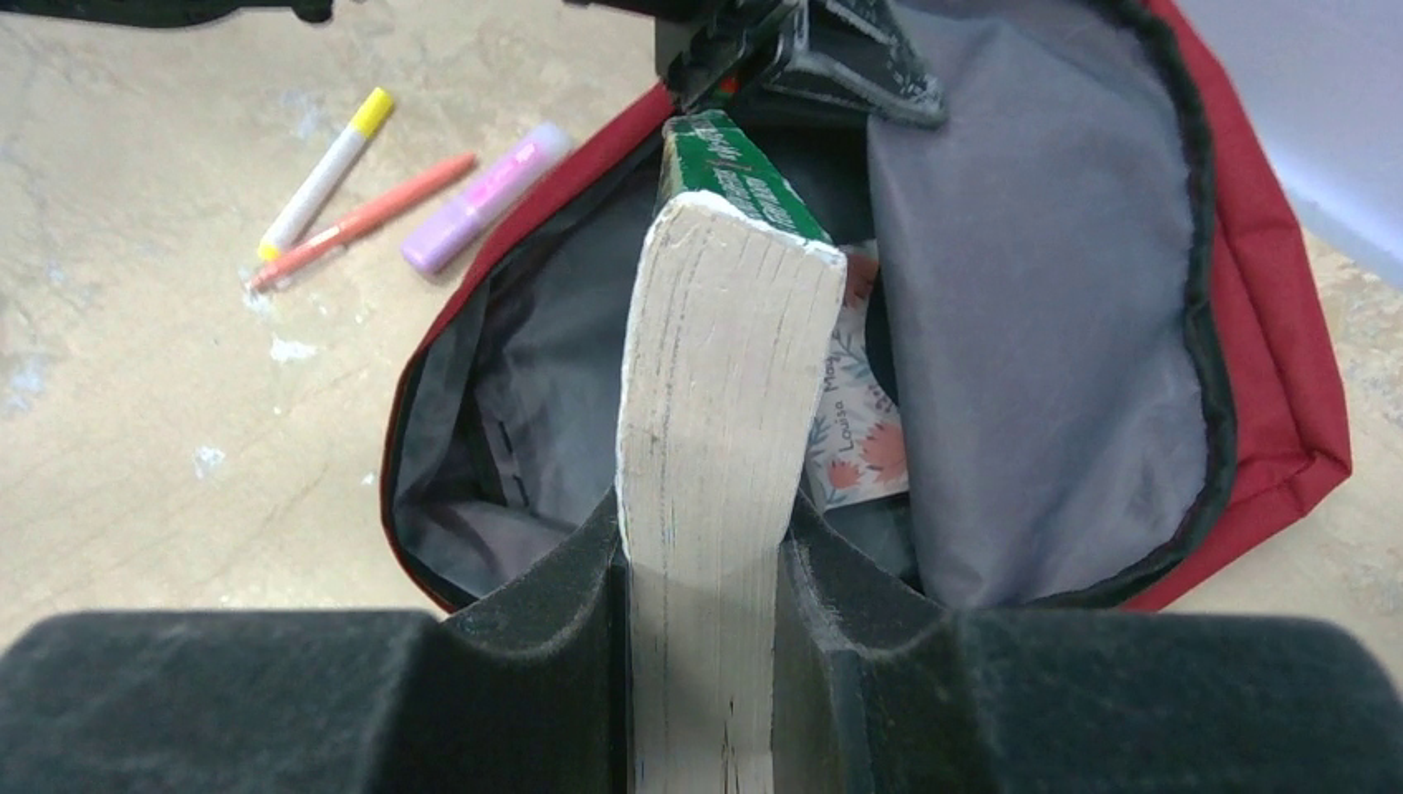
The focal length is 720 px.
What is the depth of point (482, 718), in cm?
4.7
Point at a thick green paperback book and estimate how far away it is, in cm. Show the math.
Pixel: (723, 331)
Endpoints: (617, 444), (800, 469)
Size in the image = √((800 − 617)² + (469 − 444)²) = 185 px
Real size ≈ 2.7 cm
Depth = focal length × real size ÷ size in the image = 720 × 2.7 ÷ 185 = 10.5 cm
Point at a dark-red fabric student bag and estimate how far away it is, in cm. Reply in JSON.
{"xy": [1266, 282], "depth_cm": 34.4}
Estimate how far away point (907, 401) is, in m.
0.296
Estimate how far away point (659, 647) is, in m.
0.107
